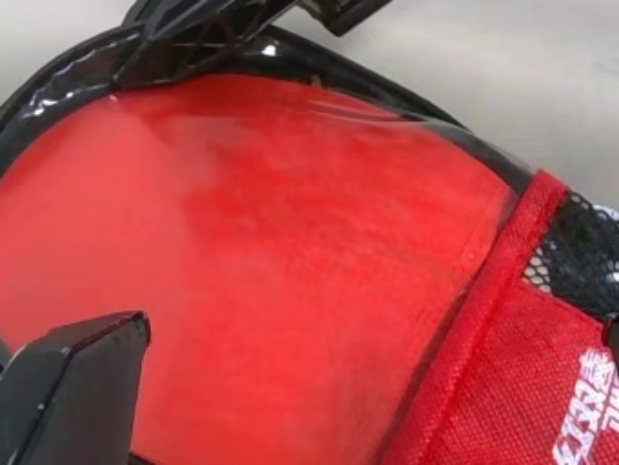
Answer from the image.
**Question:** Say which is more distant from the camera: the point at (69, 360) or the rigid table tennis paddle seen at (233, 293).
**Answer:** rigid table tennis paddle seen at (233, 293)

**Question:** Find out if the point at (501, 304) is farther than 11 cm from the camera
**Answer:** Yes

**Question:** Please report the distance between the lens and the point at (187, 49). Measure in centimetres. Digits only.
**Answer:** 23.9

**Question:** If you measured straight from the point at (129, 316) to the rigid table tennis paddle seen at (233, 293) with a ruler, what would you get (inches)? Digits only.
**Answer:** 3.8

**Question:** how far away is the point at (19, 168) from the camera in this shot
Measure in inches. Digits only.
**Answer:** 8.1

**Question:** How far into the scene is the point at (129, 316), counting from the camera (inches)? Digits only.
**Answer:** 3.9

